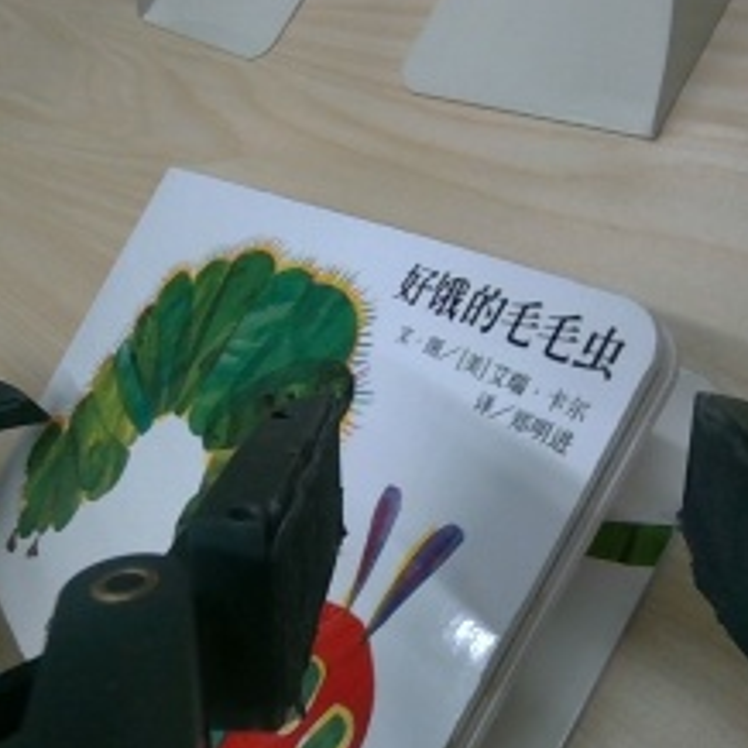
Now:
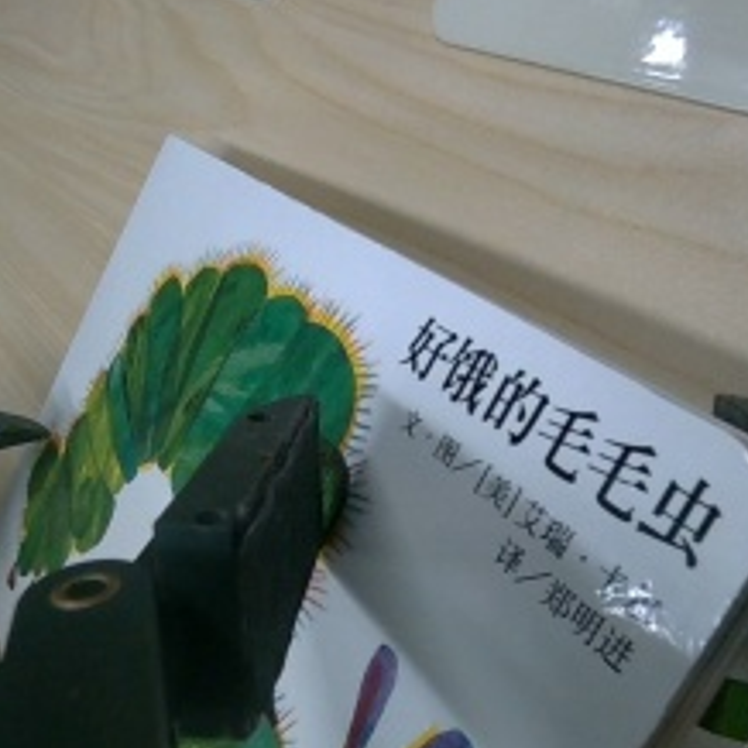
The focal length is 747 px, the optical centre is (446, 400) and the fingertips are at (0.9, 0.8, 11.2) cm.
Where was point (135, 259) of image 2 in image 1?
[140, 264]
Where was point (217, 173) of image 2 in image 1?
[221, 190]
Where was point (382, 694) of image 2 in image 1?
[390, 519]
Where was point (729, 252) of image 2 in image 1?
[630, 229]
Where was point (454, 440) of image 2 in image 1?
[439, 339]
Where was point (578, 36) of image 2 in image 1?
[516, 85]
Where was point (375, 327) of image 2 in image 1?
[372, 277]
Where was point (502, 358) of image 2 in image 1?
[473, 280]
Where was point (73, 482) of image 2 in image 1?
[81, 448]
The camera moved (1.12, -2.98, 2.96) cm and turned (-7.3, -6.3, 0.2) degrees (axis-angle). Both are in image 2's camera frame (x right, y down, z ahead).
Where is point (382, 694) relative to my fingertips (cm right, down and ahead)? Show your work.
Same point in image 1: (390, 519)
Lens distortion: small
Without the rotation = (390, 519) rotated by (7.3, 6.3, -0.2) degrees = (473, 423)
Shift in y = 423 − 694 = -271 px
Pixels from centre = 423 − 400 = 23 px
Depth = (focal length × move down − pixels from centre × move ahead) ÷ shift = (747 × (-2.98) − 23 × 2.96) ÷ (-271) = (-2226.06 − 68.08) ÷ (-271) = -2294.14 ÷ (-271) = 8.5 cm
Right of the camera = (x − centre x) × depth ÷ focal length = (382 − 446) × 8.5 ÷ 747 = -0.7 cm
Down from the camera = (y − centre y) × depth ÷ focal length = (694 − 400) × 8.5 ÷ 747 = 3.3 cm
From the fingertips = (right, down, depth) − fingertips = (-0.7, 3.3, 8.5) − (0.9, 0.8, 11.2) = (-1.6, 2.5, -2.7) cm
Between the fingers? maybe
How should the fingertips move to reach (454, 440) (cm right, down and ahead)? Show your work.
Same point in image 1: (439, 339)
Lens distortion: small
Without the rotation = (439, 339) rotated by (7.3, 6.3, -0.2) degrees = (522, 241)
Shift in y = 241 − 440 = -199 px
Pixels from centre = 241 − 400 = -159 px
Depth = (focal length × move down − pixels from centre × move ahead) ÷ shift = (747 × (-2.98) − (-159) × 2.96) ÷ (-199) = (-2226.06 − (-470.64)) ÷ (-199) = -1755.42 ÷ (-199) = 8.8 cm
Right of the camera = (x − centre x) × depth ÷ focal length = (454 − 446) × 8.8 ÷ 747 = 0.1 cm
Down from the camera = (y − centre y) × depth ÷ focal length = (440 − 400) × 8.8 ÷ 747 = 0.5 cm
From the fingertips = (right, down, depth) − fingertips = (0.1, 0.5, 8.8) − (0.9, 0.8, 11.2) = (-0.8, -0.3, -2.4) cm
Between the fingers? maybe
